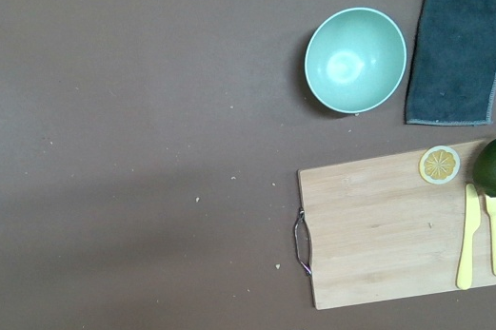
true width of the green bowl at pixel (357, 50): 13 cm
